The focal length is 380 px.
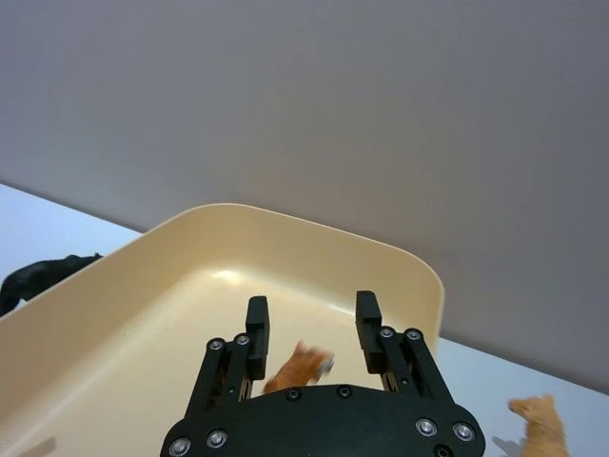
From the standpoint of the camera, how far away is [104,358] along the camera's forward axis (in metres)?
0.30

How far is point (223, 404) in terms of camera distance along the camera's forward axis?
4.73 inches

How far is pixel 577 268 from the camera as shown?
294 millimetres

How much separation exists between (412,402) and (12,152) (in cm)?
63.8

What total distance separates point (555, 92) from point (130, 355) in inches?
15.00

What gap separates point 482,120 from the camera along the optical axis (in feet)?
0.91

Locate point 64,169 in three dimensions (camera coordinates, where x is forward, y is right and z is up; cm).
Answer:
(50.4, -32.9, 8.0)

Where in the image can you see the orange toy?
(297,367)

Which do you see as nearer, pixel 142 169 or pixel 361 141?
pixel 361 141

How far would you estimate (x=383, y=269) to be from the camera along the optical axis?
0.34m

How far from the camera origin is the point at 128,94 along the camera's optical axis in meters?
0.41

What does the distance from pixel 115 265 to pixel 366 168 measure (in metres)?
0.23

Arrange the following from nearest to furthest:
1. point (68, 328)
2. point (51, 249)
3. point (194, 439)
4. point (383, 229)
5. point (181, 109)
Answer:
point (194, 439) < point (68, 328) < point (383, 229) < point (181, 109) < point (51, 249)

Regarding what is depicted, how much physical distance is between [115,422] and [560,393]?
36.8cm

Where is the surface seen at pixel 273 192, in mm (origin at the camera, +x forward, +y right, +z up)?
(383, -34, 36)

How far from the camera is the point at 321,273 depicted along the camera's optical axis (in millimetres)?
371

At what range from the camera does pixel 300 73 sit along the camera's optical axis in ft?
1.05

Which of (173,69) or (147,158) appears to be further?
(147,158)
